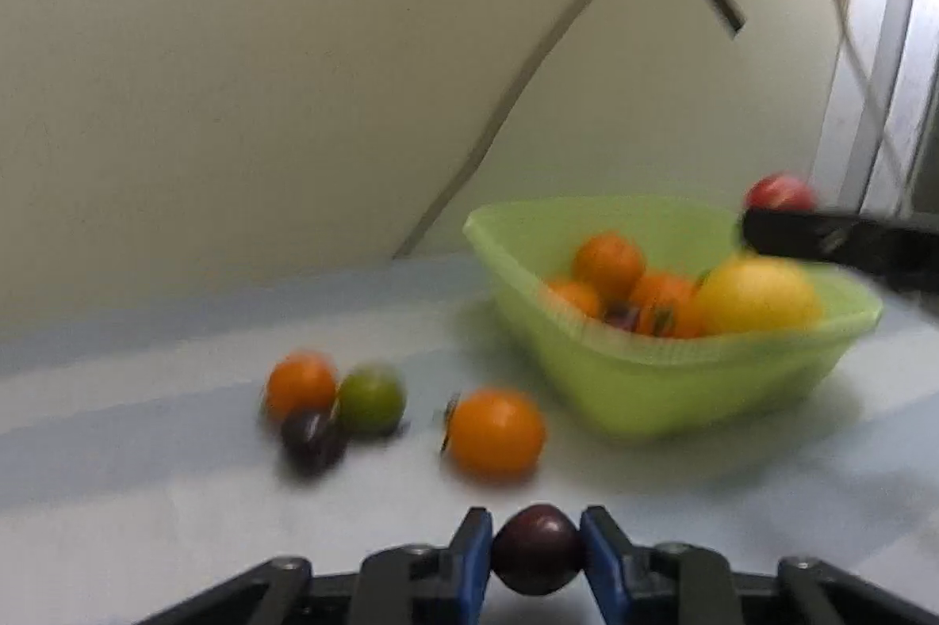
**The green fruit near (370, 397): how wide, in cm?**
Roughly 2.8 centimetres.

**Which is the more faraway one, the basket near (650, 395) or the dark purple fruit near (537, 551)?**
The basket.

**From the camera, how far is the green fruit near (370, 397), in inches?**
Roughly 8.7 inches.

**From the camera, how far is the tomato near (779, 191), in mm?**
Roughly 191 millimetres.

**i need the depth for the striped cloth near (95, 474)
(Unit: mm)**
Roughly 186 millimetres.

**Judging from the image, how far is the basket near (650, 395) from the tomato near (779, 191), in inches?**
Roughly 3.6 inches.

